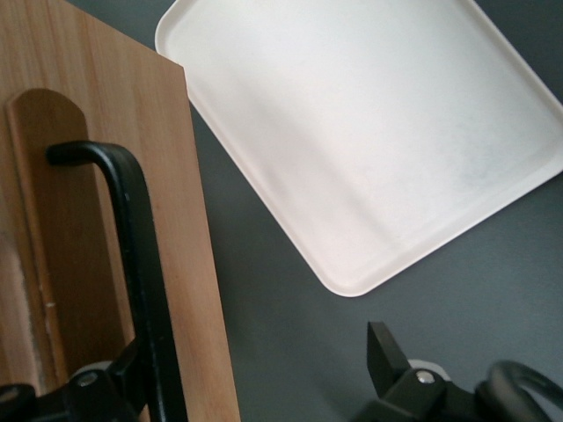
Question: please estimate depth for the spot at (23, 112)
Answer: Its depth is about 4.9 inches.

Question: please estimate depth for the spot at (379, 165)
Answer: Its depth is about 13.5 inches.

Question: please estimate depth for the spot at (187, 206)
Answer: Its depth is about 8.6 inches.

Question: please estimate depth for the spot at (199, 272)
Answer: Its depth is about 8.5 inches.

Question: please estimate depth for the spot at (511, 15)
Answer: Its depth is about 11.6 inches.

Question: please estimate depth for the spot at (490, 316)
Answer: Its depth is about 13.0 inches.

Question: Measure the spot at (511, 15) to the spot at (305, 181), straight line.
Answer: approx 9.3 inches

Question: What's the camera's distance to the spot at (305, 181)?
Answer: 14.5 inches or so.

